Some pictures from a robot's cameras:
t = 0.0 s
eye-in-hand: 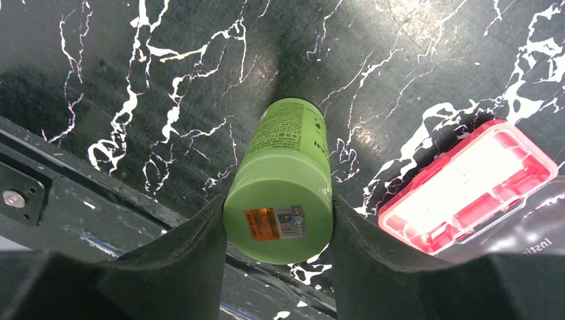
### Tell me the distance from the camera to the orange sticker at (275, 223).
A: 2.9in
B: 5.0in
B: 5.0in

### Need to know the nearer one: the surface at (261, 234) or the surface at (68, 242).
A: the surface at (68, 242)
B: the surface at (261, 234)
B: the surface at (261, 234)

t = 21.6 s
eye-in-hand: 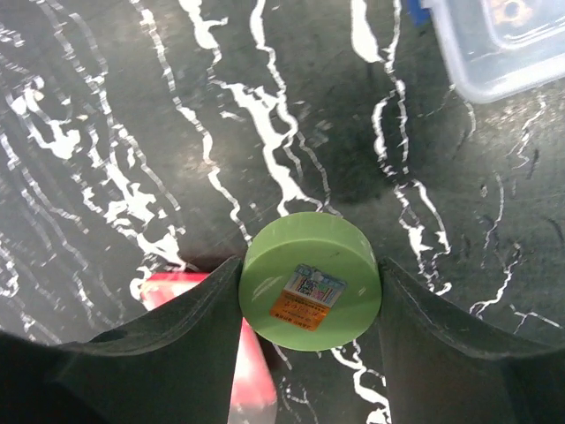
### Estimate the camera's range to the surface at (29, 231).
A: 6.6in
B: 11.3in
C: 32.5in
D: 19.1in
B: 11.3in

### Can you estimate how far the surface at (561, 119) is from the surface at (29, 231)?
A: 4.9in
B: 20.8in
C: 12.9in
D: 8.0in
C: 12.9in

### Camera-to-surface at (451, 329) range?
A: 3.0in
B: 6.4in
A: 3.0in

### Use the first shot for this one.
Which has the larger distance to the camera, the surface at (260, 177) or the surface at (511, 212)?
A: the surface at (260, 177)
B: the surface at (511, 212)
B: the surface at (511, 212)

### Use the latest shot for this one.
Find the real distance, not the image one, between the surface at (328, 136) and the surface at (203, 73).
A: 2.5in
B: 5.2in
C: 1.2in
A: 2.5in

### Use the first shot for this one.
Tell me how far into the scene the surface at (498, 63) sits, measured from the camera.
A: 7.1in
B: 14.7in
A: 7.1in

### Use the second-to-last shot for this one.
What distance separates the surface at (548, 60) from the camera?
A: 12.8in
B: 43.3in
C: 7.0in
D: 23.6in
C: 7.0in

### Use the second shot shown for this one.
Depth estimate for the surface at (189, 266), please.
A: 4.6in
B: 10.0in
B: 10.0in

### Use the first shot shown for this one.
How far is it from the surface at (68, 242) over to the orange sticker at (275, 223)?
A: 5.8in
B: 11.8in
B: 11.8in

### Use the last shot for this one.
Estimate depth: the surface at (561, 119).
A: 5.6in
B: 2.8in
A: 5.6in

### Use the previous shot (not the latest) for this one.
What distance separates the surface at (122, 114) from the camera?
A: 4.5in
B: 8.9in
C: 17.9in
B: 8.9in

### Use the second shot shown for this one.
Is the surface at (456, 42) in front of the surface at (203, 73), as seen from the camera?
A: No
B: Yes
B: Yes

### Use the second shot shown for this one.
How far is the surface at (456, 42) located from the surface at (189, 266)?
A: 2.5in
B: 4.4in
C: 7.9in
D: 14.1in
C: 7.9in

